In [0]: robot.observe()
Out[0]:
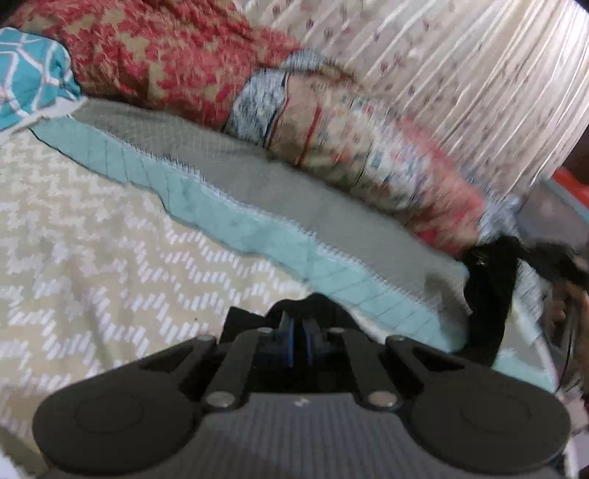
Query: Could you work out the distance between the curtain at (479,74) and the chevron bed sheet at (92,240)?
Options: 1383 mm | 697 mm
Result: 1383 mm
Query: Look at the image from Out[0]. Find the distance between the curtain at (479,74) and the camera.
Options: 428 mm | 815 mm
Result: 815 mm
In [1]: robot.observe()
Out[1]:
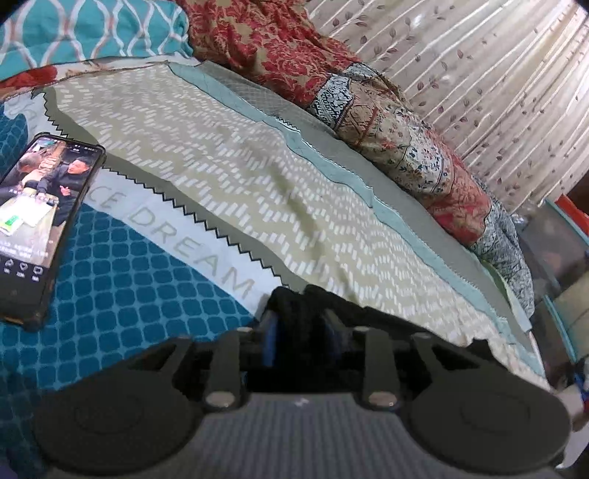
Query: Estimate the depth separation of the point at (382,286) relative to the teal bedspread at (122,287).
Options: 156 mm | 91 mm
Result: 156 mm
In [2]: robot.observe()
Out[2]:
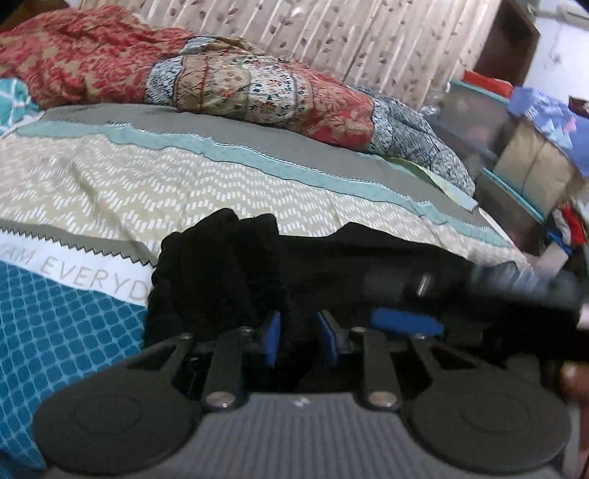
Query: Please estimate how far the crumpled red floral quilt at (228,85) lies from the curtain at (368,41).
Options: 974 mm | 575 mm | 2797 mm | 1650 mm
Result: 974 mm
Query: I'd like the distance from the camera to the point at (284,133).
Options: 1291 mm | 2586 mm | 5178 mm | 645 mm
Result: 645 mm
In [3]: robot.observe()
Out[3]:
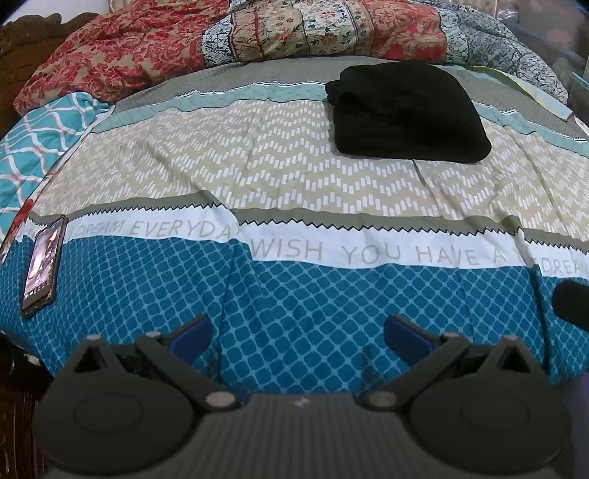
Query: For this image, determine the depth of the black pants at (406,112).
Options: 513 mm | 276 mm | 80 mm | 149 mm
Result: 276 mm
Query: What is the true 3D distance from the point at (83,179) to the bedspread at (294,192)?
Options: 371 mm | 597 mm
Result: 371 mm
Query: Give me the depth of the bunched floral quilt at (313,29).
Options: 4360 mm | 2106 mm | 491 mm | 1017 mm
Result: 491 mm
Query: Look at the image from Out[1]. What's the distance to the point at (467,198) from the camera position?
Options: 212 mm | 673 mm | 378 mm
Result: 673 mm
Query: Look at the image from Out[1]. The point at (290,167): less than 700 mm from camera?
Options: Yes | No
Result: Yes
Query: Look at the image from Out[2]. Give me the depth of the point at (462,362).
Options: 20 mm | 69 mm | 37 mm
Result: 69 mm
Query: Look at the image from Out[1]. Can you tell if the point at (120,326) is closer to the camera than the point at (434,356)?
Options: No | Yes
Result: No
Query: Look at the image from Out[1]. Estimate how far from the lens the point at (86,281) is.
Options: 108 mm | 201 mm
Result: 108 mm
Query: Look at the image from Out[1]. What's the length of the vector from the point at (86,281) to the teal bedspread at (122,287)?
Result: 21 mm
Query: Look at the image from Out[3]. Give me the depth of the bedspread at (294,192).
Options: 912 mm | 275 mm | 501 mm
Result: 275 mm
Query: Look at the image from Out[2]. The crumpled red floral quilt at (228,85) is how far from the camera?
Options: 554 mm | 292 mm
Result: 554 mm
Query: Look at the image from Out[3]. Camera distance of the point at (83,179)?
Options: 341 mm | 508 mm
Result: 341 mm
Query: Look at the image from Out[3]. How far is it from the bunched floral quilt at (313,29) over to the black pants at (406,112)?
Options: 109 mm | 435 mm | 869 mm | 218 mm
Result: 435 mm
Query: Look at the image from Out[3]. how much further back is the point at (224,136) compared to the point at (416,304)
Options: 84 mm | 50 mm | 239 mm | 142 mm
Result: 142 mm
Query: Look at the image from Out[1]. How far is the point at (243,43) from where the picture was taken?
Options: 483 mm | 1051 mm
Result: 483 mm
